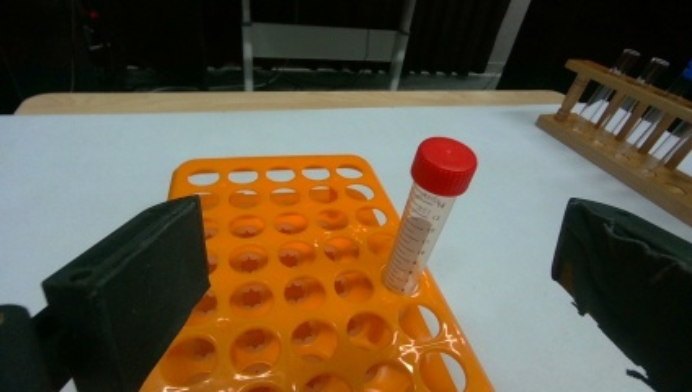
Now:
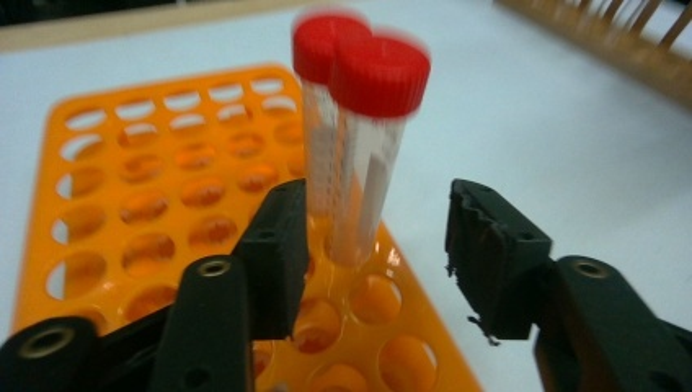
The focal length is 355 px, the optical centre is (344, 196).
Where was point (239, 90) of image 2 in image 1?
[326, 173]
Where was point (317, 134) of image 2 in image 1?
[416, 223]
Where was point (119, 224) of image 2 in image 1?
[229, 269]
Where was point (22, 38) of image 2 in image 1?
[140, 103]
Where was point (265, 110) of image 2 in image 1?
[348, 193]
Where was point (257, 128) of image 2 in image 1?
[341, 207]
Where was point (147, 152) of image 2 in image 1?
[252, 213]
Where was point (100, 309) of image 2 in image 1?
[212, 338]
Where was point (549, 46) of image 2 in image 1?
[587, 170]
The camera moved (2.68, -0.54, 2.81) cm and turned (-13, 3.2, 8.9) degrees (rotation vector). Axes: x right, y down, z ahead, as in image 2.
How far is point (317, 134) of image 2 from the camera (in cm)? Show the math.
In image 1: (416, 223)
Lens distortion: small
Without the rotation = (416, 223) rotated by (13, -3.2, -8.9) degrees = (393, 132)
Shift in x = 393 - 317 = 76 px
Pixels from centre = 393 - 344 = 49 px
Depth = (focal length * move right - pixels from centre * move ahead) / shift = (355 * 2.68 - 49 * 2.81) / 76 = (951.4 - 137.69) / 76 = 813.71 / 76 = 10.7 cm
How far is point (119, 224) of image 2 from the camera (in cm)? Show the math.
In image 1: (229, 269)
Lens distortion: small
Without the rotation = (229, 269) rotated by (13, -3.2, -8.9) degrees = (216, 207)
Shift in x = 216 - 119 = 97 px
Pixels from centre = 216 - 344 = -128 px
Depth = (focal length * move right - pixels from centre * move ahead) / shift = (355 * 2.68 - (-128) * 2.81) / 97 = (951.4 - (-359.68)) / 97 = 1311.08 / 97 = 13.5 cm
